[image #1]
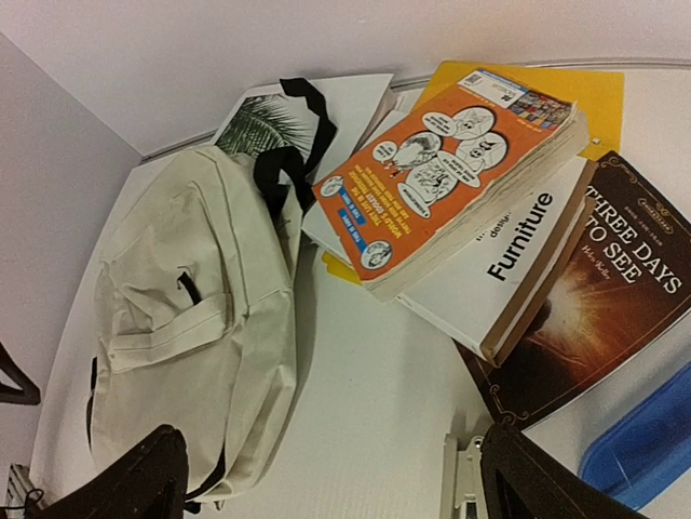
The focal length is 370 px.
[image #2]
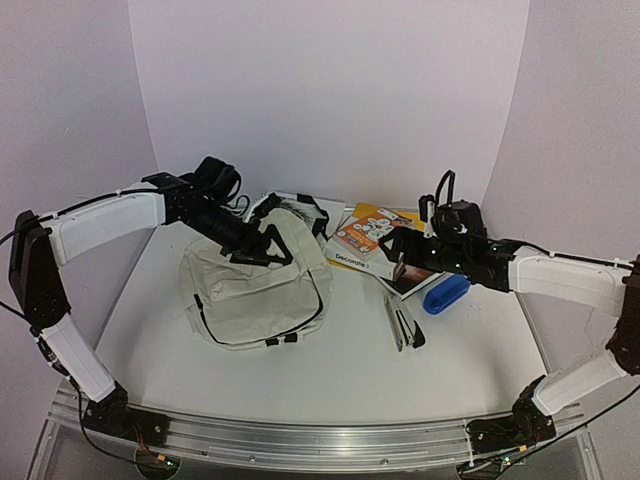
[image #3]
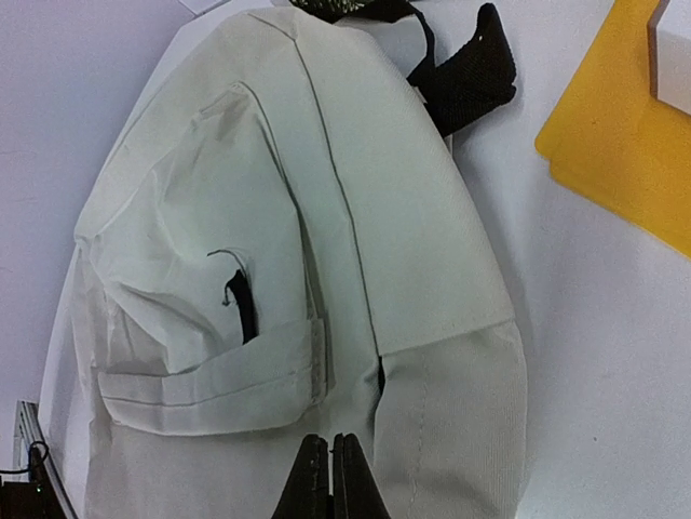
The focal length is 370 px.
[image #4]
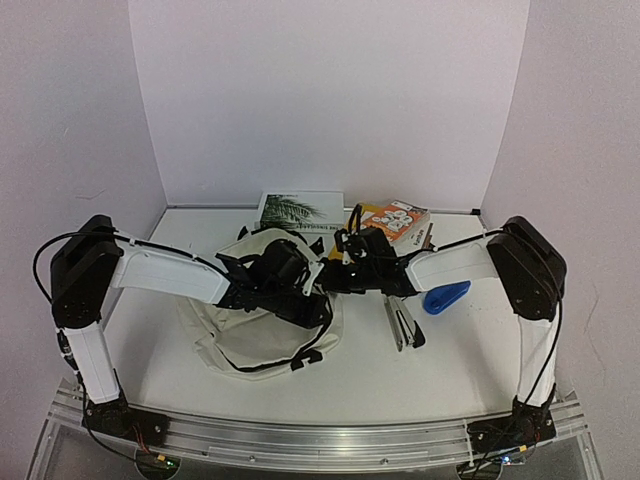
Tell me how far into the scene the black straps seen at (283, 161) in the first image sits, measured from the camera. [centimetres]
34.4

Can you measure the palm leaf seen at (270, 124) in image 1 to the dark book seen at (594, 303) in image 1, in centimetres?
41.9

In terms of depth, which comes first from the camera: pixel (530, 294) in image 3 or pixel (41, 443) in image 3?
pixel (530, 294) in image 3

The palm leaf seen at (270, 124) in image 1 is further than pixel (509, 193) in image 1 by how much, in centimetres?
23.4

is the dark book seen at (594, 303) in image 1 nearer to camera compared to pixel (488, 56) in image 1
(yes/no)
yes

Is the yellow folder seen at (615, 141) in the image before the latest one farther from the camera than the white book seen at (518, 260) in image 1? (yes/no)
no

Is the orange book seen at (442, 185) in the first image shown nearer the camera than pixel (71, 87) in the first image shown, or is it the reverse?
orange book seen at (442, 185) in the first image shown

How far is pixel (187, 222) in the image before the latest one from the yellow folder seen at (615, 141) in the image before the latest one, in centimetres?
25.1

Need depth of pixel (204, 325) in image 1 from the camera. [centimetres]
34.9

